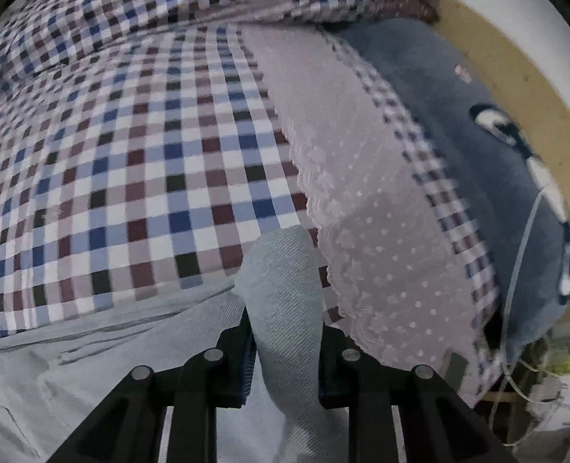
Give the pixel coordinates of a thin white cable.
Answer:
(521, 245)

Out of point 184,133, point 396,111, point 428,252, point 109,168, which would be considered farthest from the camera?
point 396,111

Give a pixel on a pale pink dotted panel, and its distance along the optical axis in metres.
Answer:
(363,210), 0.333 metres

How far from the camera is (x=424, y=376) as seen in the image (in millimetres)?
62

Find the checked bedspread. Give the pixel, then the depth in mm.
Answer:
(127, 171), 248 mm

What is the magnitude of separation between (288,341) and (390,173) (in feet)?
1.22

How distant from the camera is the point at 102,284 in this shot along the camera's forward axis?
199 millimetres

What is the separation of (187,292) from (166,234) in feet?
0.23

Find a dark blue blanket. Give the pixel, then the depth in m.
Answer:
[462,139], 0.373 m

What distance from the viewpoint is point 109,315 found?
0.19 m

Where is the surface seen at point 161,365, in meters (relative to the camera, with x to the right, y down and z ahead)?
(-0.117, 0.124, 0.181)

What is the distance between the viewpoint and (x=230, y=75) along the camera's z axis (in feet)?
1.17

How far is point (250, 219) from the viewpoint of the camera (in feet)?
0.93

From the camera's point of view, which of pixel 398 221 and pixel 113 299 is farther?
pixel 398 221

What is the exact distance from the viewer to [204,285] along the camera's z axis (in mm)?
237

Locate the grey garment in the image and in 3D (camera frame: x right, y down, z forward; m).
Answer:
(285, 308), at (0.000, 0.032, 0.096)

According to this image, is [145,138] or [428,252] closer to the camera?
[145,138]

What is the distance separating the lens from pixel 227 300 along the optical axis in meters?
0.23

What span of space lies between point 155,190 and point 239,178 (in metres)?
0.10

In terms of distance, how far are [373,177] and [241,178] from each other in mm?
207

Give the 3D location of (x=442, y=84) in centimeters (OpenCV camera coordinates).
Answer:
(37.0, -35.4, 40.4)

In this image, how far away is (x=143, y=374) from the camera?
0.204 feet
